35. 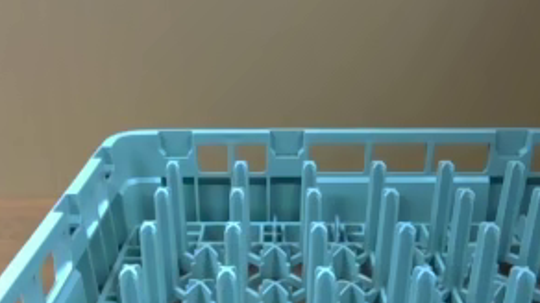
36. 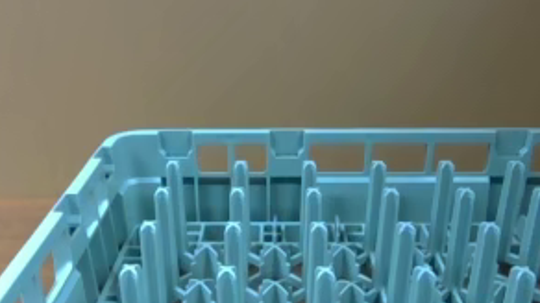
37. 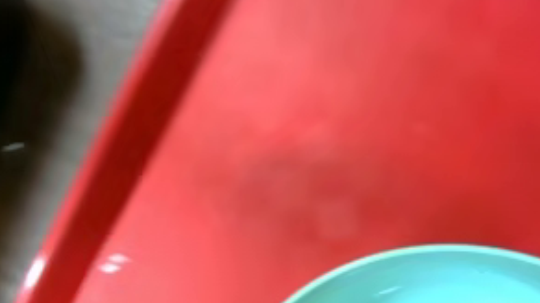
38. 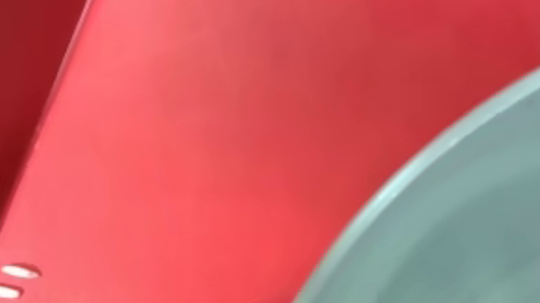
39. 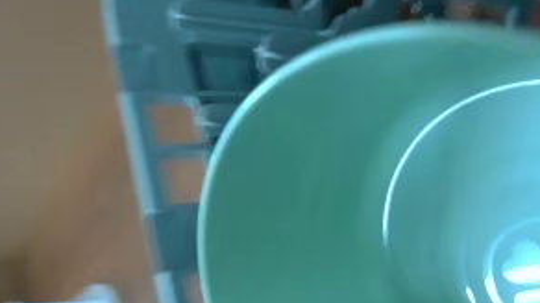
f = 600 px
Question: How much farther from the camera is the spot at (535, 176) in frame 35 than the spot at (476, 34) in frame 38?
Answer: 0.397 m

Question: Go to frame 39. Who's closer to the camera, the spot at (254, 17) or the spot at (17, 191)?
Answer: the spot at (254, 17)

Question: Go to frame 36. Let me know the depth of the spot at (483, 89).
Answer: 0.600 m

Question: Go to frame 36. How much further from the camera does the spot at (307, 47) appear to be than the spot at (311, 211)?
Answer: 0.113 m

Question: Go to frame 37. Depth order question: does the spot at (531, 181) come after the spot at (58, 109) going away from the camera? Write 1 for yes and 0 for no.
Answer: 0

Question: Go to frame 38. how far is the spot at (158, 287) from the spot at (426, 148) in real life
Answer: 0.054 m

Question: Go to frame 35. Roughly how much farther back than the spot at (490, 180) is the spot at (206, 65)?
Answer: 0.092 m

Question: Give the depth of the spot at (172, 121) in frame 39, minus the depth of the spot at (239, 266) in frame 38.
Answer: 0.216 m

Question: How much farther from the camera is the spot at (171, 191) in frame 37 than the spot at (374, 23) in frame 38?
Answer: 0.101 m

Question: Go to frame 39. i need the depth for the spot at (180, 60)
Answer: 0.330 m

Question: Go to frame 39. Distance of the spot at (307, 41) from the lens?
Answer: 0.315 m

